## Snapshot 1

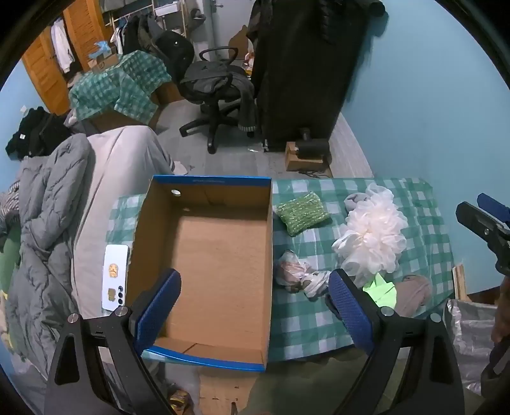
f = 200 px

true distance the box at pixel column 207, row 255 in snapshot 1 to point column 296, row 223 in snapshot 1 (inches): 7.6
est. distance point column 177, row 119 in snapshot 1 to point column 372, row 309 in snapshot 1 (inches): 77.2
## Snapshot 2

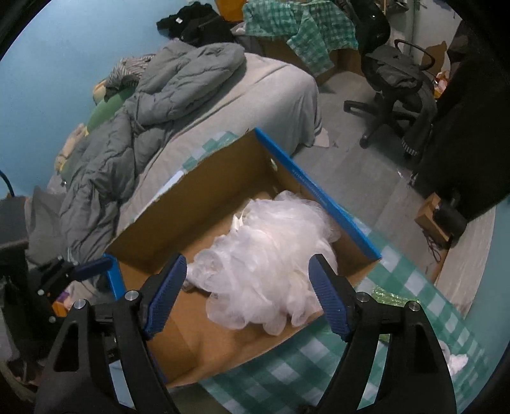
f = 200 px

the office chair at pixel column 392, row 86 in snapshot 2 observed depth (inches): 23.7
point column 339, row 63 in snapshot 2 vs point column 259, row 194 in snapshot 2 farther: point column 339, row 63 in snapshot 2
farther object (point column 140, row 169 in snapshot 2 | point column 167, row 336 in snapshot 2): point column 140, row 169 in snapshot 2
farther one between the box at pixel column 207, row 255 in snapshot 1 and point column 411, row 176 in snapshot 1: point column 411, row 176 in snapshot 1
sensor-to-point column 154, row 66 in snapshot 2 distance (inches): 32.7
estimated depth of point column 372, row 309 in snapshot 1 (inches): 2.7
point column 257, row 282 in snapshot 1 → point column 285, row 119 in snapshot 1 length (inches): 41.5
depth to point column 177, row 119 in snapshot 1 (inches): 62.8
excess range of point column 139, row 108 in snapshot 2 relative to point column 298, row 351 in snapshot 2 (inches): 20.2
